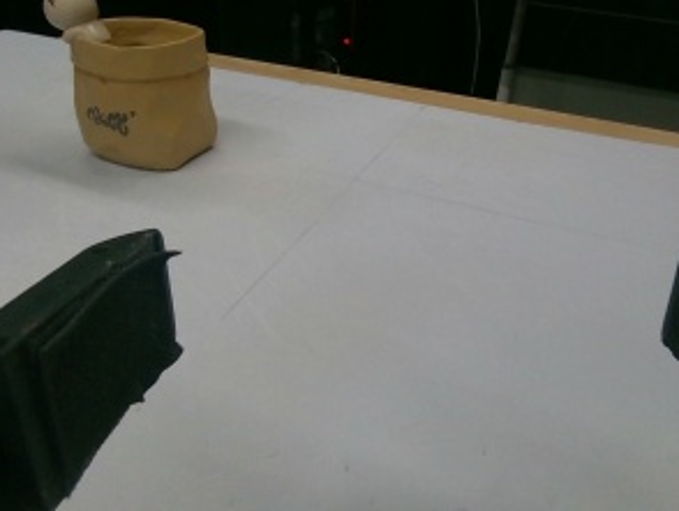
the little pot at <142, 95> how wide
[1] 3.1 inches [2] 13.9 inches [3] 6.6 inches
1
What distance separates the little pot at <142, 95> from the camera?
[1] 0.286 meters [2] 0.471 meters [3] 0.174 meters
1
